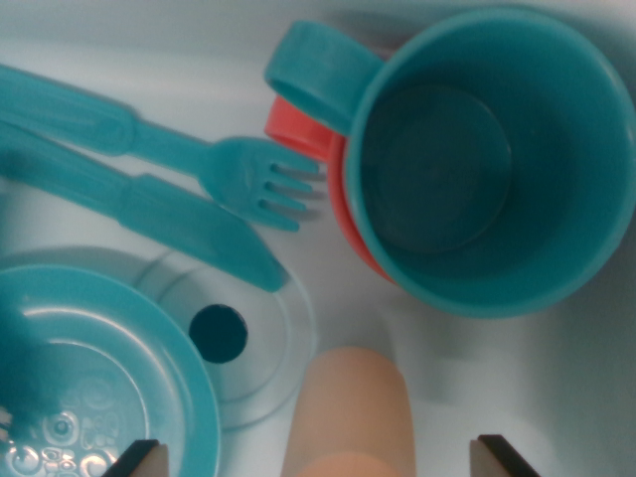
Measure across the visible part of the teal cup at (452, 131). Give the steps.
Real size ≈ 5.5 cm
Endpoints: (445, 19), (465, 314)
Apparent size = √((465 − 445)² + (314 − 19)²) = 296 px
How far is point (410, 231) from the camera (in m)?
0.162
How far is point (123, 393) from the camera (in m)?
0.182
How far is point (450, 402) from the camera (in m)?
0.184
